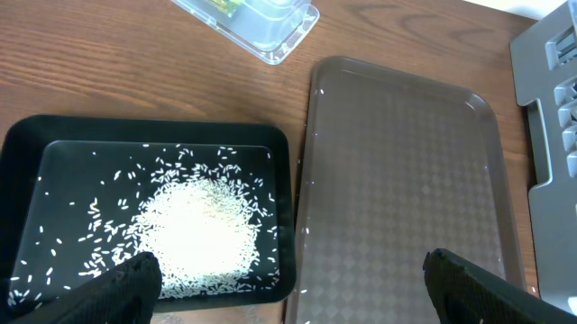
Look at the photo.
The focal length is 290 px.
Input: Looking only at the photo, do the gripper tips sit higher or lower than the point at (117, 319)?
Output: higher
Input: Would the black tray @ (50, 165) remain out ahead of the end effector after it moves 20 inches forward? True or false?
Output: false
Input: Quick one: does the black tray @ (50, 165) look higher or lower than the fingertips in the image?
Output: higher
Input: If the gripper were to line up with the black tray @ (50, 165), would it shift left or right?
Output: left
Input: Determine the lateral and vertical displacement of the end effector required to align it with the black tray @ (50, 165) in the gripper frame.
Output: left: 9.9 inches and down: 2.5 inches
